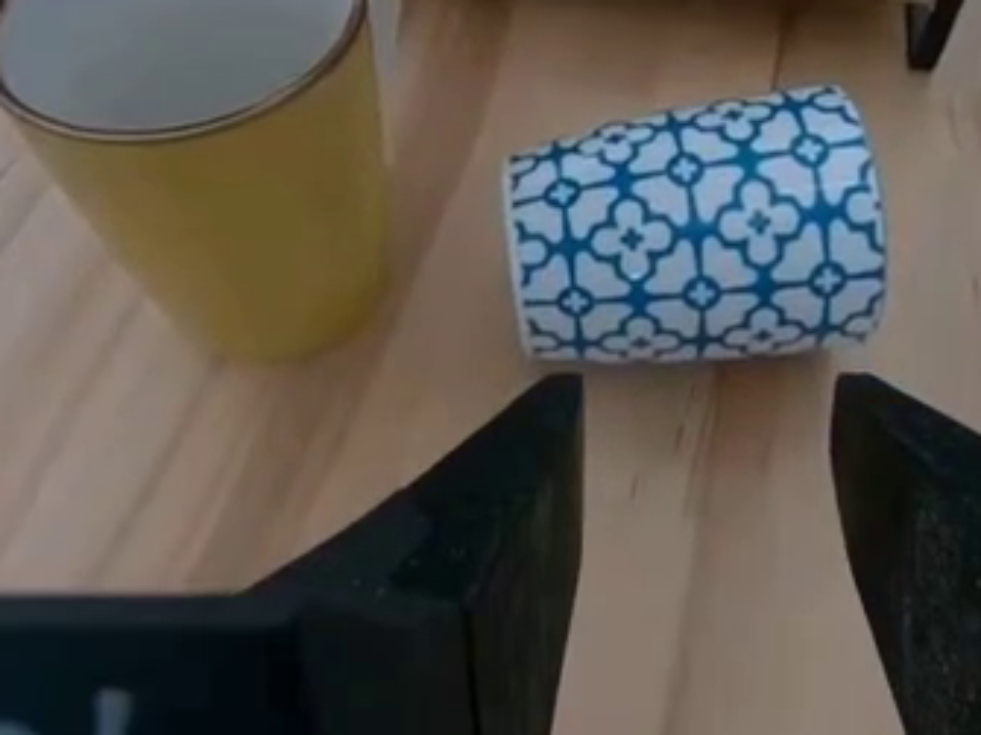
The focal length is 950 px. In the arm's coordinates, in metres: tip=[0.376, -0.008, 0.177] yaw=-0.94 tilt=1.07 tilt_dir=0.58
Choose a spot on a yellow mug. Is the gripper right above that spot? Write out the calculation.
Yellow mug: at (183, 57)
Spot straight below the gripper: below the picture
Error right in the picture ≈ -0.124 m
Error up in the picture ≈ 0.147 m
Picture right, in the arm's axes = (cos(yaw), sin(yaw)) = (cos(-0.94), sin(-0.94)) = (0.590, -0.808)
Picture up, in the arm's axes = (-sin(yaw), cos(yaw)) = (0.808, 0.590)
Move = error right × picture right + error up × picture up = -0.124 × (0.590, -0.808) + 0.147 × (0.808, 0.590) = (0.046, 0.187) m
Target = tip + move = (0.376, -0.008) + (0.046, 0.187) = (0.422, 0.179) m
Distance to move = √(0.046² + 0.187²) = 0.193 m
Lined up (within 0.02 m)? 0.193 ≥ 0.02, so no
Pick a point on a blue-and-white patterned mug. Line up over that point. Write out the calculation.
Blue-and-white patterned mug: at (698, 250)
Spot straight below the gripper: below the picture
Error right in the picture ≈ 0.016 m
Error up in the picture ≈ 0.120 m
Picture right, in the arm's axes = (cos(yaw), sin(yaw)) = (cos(-0.94), sin(-0.94)) = (0.590, -0.808)
Picture up, in the arm's axes = (-sin(yaw), cos(yaw)) = (0.808, 0.590)
Move = error right × picture right + error up × picture up = 0.016 × (0.590, -0.808) + 0.120 × (0.808, 0.590) = (0.106, 0.058) m
Target = tip + move = (0.376, -0.008) + (0.106, 0.058) = (0.482, 0.050) m
Distance to move = √(0.106² + 0.058²) = 0.121 m
Lined up before moving (within 0.02 m)? 0.121 ≥ 0.02, so no
